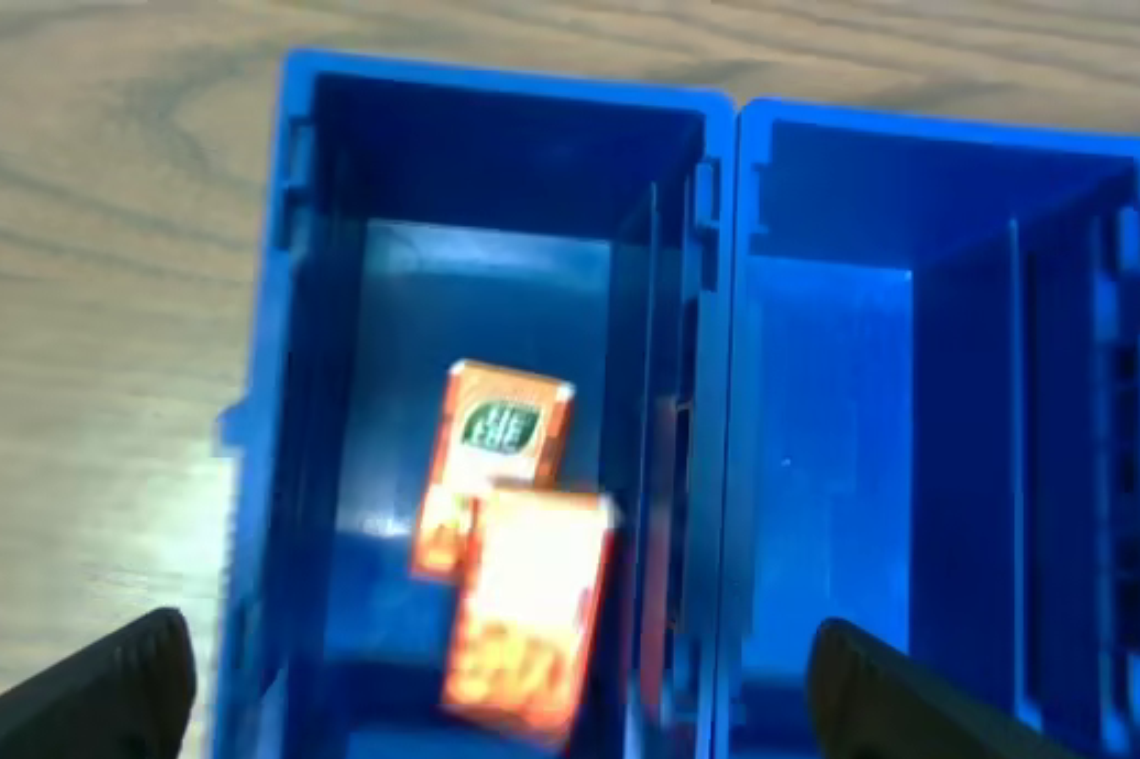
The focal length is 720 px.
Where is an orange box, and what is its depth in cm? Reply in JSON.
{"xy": [540, 537], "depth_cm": 17.4}
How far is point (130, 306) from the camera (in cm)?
22.7
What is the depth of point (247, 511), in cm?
14.2
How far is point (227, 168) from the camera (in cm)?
23.5
